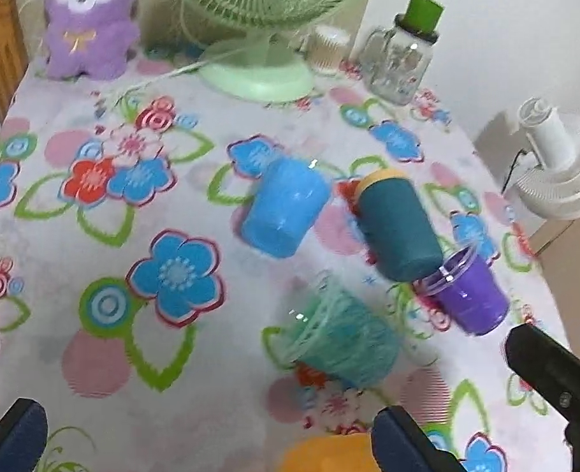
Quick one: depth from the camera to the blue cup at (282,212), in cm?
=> Roughly 33 centimetres from the viewpoint.
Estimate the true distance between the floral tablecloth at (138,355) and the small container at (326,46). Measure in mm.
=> Estimated: 522 millimetres.
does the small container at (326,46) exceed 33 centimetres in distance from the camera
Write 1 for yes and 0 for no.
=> 1
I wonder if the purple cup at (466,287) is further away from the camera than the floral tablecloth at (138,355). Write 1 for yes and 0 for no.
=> 1
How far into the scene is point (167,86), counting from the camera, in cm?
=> Around 50 centimetres.
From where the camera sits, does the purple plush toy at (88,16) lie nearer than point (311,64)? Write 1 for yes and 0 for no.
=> 1
